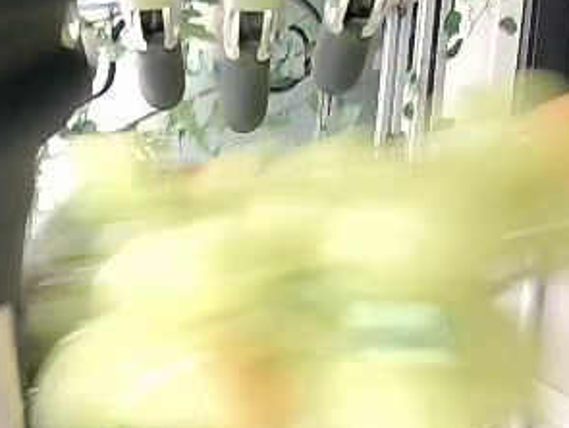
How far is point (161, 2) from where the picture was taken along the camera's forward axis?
164 millimetres

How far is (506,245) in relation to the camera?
0.448 feet

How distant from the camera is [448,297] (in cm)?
13.1

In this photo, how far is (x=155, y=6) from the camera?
0.537ft

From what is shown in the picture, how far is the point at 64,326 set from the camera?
15.7 cm

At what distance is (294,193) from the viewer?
5.85 inches

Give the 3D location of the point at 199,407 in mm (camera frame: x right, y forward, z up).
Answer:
(-19, 139, -45)

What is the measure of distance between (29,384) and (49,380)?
0.010m

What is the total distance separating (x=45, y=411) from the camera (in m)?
0.153

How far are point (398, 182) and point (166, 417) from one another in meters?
0.076

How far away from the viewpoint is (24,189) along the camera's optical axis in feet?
0.228

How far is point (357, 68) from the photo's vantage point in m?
0.183

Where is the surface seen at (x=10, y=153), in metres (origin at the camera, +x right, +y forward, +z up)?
(-0.030, 0.063, 0.007)

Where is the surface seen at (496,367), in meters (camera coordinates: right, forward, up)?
(0.041, 0.131, -0.031)
